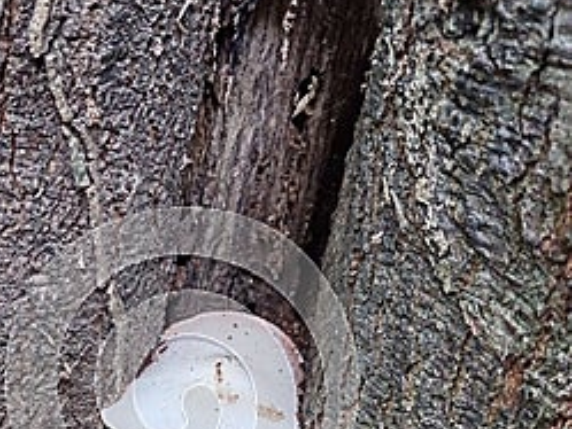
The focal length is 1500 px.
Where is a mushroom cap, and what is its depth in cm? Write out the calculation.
Position in the image: (217, 398)
Edges: (102, 411), (295, 398)
Apparent size = sqrt((295 - 102)^2 + (411 - 398)^2) = 193 px
Actual size: about 6.0 cm
Depth = focal length * actual size / apparent size = 1500 * 6.0 / 193 = 46.6 cm
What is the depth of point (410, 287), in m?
0.407
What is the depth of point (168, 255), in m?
0.452
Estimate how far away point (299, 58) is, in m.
0.443
